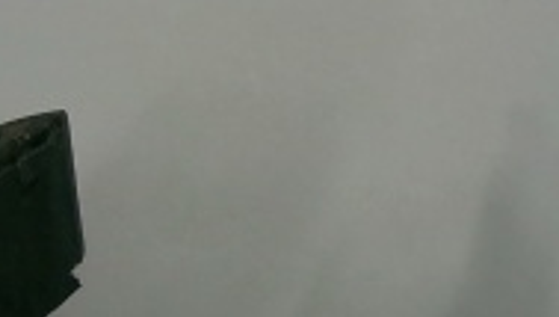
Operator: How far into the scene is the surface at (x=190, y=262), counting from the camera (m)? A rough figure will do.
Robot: 0.16 meters
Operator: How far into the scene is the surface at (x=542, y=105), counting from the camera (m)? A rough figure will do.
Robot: 0.18 meters
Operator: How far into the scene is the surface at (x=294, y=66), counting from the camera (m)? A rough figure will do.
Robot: 0.19 meters
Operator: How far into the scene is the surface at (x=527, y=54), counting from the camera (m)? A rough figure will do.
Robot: 0.19 meters
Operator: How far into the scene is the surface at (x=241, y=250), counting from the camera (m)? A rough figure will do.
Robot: 0.16 meters
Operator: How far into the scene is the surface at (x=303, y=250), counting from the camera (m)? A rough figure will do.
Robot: 0.16 meters
